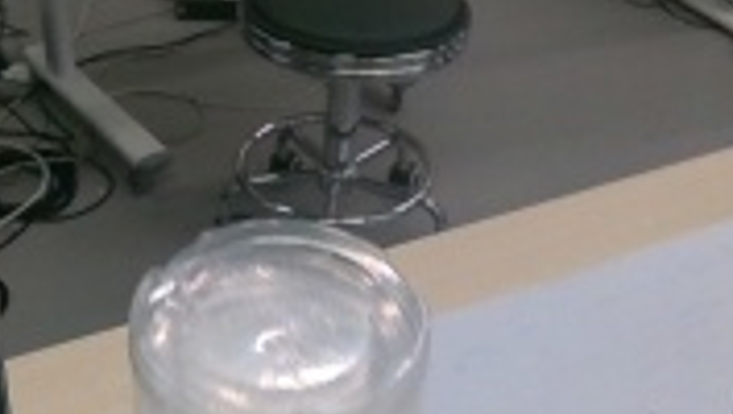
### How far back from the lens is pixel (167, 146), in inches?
approximately 68.4 inches

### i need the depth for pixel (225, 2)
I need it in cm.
approximately 217.6 centimeters

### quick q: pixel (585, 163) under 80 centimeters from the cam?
no

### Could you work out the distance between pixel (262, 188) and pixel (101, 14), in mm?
approximately 835 millimeters

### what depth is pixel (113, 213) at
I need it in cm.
approximately 154.9 centimeters

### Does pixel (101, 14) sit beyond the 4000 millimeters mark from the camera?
no

